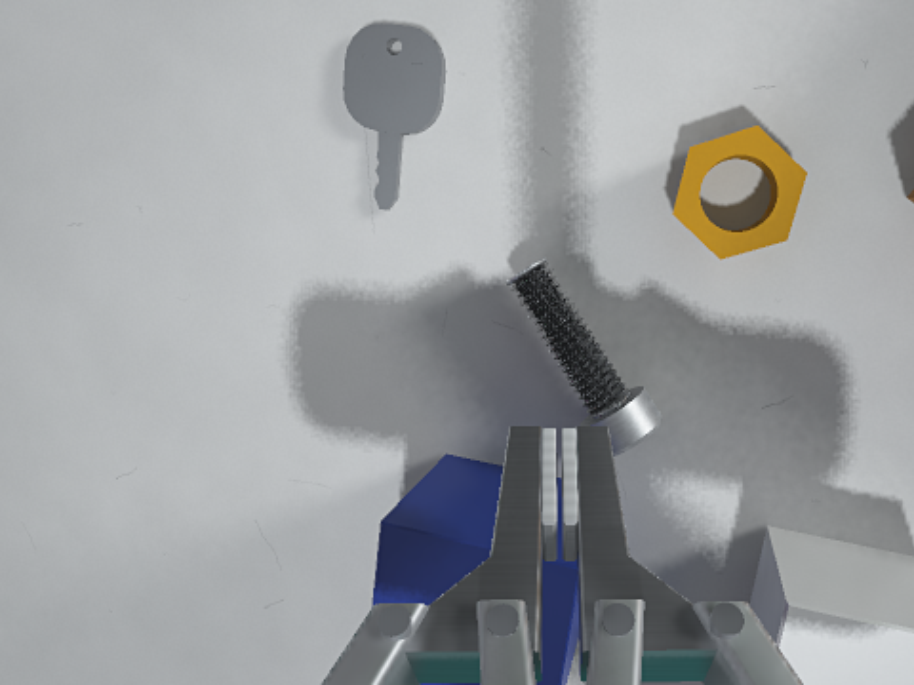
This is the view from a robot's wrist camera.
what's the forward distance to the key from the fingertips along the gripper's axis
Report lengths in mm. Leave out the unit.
91
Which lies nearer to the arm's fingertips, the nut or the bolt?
bolt
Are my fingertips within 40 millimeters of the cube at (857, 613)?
no
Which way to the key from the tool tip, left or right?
left
